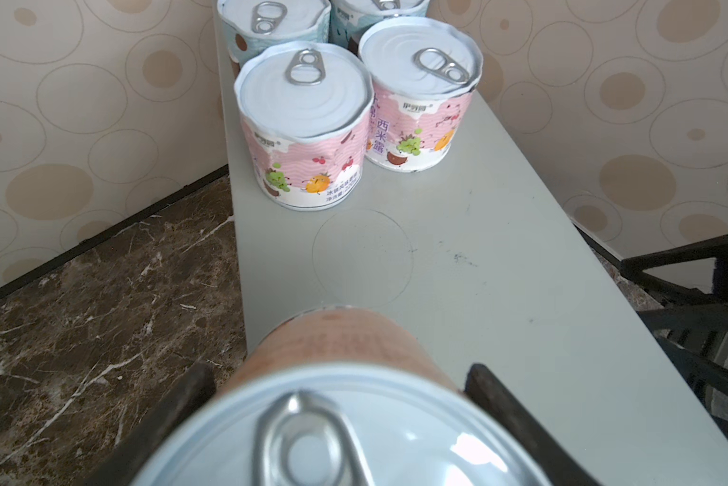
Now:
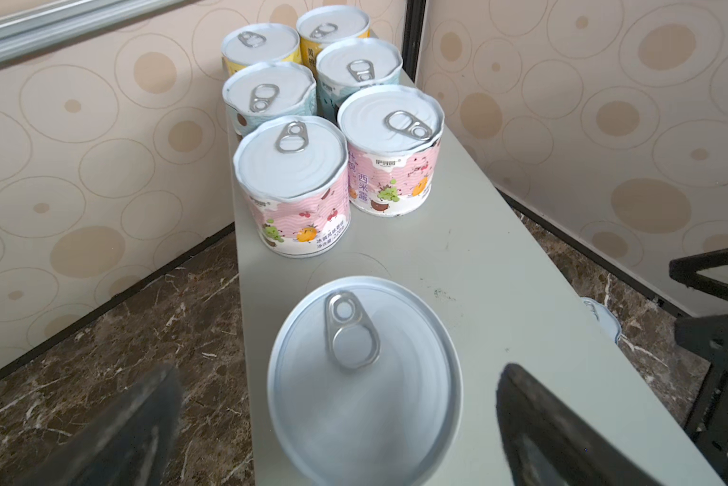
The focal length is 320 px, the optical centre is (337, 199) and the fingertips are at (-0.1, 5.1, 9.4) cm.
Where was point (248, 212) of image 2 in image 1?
[247, 154]
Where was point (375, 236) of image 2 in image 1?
[389, 192]
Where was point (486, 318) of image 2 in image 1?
[508, 287]
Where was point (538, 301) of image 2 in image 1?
[563, 271]
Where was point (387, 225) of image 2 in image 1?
[402, 181]
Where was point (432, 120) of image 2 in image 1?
[469, 63]
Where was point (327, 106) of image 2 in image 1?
[339, 38]
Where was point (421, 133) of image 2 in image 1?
[457, 76]
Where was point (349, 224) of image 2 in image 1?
[360, 177]
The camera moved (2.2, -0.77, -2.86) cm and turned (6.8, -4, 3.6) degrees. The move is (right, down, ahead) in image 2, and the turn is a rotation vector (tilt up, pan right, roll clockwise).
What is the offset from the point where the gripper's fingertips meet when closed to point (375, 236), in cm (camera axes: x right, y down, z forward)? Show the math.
Same point in image 1: (389, 192)
Lens distortion: small
With the camera's turn undone = (389, 192) rotated by (-6.8, 4, -3.6) degrees = (413, 226)
Parallax in x = 413 - 375 = 38 px
Pixels from centre = 413 - 337 = 76 px
Depth = (focal length * move right - pixels from centre * move ahead) / parallax = (320 * 2.2 - 76 * (-2.86)) / 38 = (704 - (-217.36)) / 38 = 921.36 / 38 = 24.2 cm
Right of the camera ≈ 2.8 cm
Down from the camera ≈ 2.6 cm
Offset = (right, down, depth) - fingertips = (2.8, 2.6, 24.2) - (-0.1, 5.1, 9.4) = (2.9, -2.5, 14.8) cm
Between the fingers? no
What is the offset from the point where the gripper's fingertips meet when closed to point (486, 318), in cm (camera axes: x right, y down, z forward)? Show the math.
Same point in image 1: (508, 287)
Lens distortion: small
With the camera's turn undone = (508, 287) rotated by (-6.8, 4, -3.6) degrees = (553, 321)
Parallax in x = 553 - 486 = 67 px
Pixels from centre = 553 - 337 = 216 px
Depth = (focal length * move right - pixels from centre * move ahead) / parallax = (320 * 2.2 - 216 * (-2.86)) / 67 = (704 - (-617.76)) / 67 = 1321.76 / 67 = 19.7 cm
Right of the camera ≈ 9.1 cm
Down from the camera ≈ 6.9 cm
Offset = (right, down, depth) - fingertips = (9.1, 6.9, 19.7) - (-0.1, 5.1, 9.4) = (9.2, 1.8, 10.3) cm
Between the fingers? no
